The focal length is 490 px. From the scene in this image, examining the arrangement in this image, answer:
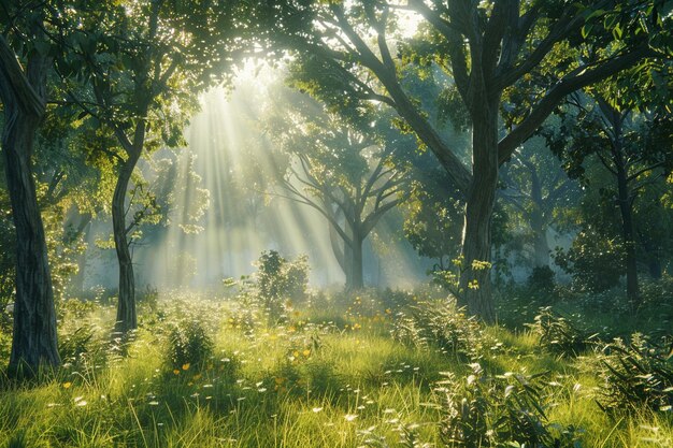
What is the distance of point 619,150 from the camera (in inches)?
505

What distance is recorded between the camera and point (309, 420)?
13.6 feet

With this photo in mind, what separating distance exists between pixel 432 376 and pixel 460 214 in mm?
15790

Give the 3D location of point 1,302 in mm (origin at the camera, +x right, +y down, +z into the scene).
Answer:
(-7278, 1706, 10555)

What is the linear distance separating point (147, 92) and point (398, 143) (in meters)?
20.5

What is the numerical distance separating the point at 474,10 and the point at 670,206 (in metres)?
12.0

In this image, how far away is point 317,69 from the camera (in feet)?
40.3

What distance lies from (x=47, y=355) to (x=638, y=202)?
797 inches

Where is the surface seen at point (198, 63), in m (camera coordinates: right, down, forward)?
(-2.91, -3.38, 10.23)

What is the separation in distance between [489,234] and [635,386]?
7.37 m

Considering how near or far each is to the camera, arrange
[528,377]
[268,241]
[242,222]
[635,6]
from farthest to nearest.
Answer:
[268,241], [242,222], [635,6], [528,377]

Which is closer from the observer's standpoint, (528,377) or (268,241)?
(528,377)

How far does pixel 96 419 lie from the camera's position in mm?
3850

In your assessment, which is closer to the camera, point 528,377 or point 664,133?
point 528,377

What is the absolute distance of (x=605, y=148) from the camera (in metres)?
12.8

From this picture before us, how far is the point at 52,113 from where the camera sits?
795 centimetres

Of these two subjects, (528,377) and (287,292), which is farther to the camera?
(287,292)

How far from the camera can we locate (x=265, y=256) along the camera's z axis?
19219 millimetres

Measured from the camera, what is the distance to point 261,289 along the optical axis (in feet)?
60.4

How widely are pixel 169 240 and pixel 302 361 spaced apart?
1589 inches

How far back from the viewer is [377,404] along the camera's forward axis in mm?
4691

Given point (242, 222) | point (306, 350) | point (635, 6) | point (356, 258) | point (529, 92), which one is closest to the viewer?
point (635, 6)

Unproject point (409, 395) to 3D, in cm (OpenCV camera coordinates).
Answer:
(68, 161, 454)
